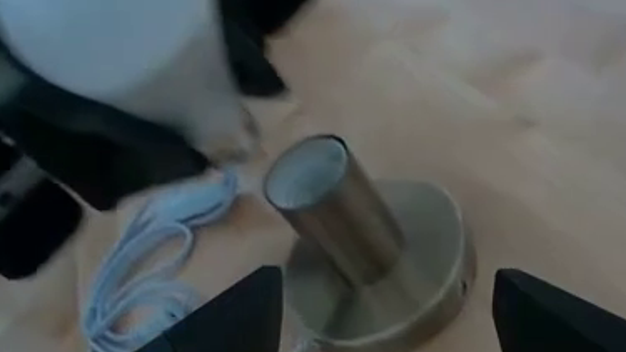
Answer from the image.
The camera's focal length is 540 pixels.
fingers to the socket at (373, 249) how far
I need it in centimeters.
Answer: Approximately 12.7 cm
